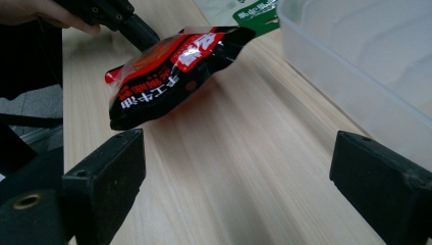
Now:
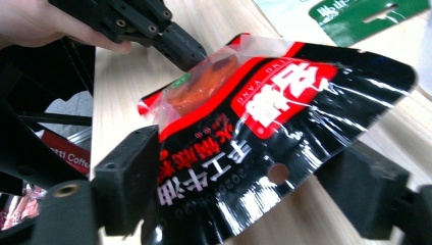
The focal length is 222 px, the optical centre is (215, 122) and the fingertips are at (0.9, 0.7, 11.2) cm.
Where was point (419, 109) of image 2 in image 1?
[285, 71]
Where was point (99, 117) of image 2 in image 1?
[69, 88]
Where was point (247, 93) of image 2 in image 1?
[179, 51]
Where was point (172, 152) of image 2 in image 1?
[131, 86]
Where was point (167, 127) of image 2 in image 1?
[128, 75]
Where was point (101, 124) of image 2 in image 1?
[71, 91]
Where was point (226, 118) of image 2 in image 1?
[166, 67]
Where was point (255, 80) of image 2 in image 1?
[185, 44]
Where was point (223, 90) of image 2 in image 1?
[167, 53]
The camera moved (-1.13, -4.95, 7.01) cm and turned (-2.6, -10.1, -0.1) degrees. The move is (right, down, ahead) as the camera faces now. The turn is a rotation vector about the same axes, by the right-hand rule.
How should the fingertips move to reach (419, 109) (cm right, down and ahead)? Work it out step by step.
In image 1: (285, 71)
Lens distortion: small
Corrected for the turn = (285, 71) rotated by (2.6, 10.1, 0.1) degrees = (332, 56)
Shift in x = 332 − 419 = -87 px
Pixels from centre = 332 − 215 = 117 px
Depth = (focal length × move right − pixels from centre × move ahead) ÷ shift = (222 × (-1.13) − 117 × 7.01) ÷ (-87) = (-250.86 − 820.17) ÷ (-87) = -1071.03 ÷ (-87) = 12.3 cm
Right of the camera = (x − centre x) × depth ÷ focal length = (419 − 215) × 12.3 ÷ 222 = 11.3 cm
Down from the camera = (y − centre y) × depth ÷ focal length = (109 − 122) × 12.3 ÷ 222 = -0.7 cm
Offset = (right, down, depth) − fingertips = (11.3, -0.7, 12.3) − (0.9, 0.7, 11.2) = (10.4, -1.4, 1.1) cm
Between the fingers? no
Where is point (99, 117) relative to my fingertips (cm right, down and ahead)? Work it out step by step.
In image 1: (69, 88)
Lens distortion: small
Corrected for the turn = (69, 88) rotated by (2.6, 10.1, 0.1) degrees = (119, 81)
Shift in y = 81 − 117 = -36 px
Pixels from centre = 81 − 122 = -41 px
Depth = (focal length × move down − pixels from centre × move ahead) ÷ shift = (222 × (-4.95) − (-41) × 7.01) ÷ (-36) = (-1098.9 − (-287.41)) ÷ (-36) = -811.49 ÷ (-36) = 22.5 cm
Right of the camera = (x − centre x) × depth ÷ focal length = (99 − 215) × 22.5 ÷ 222 = -11.8 cm
Down from the camera = (y − centre y) × depth ÷ focal length = (117 − 122) × 22.5 ÷ 222 = -0.5 cm
Offset = (right, down, depth) − fingertips = (-11.8, -0.5, 22.5) − (0.9, 0.7, 11.2) = (-12.7, -1.2, 11.3) cm
Between the fingers? no
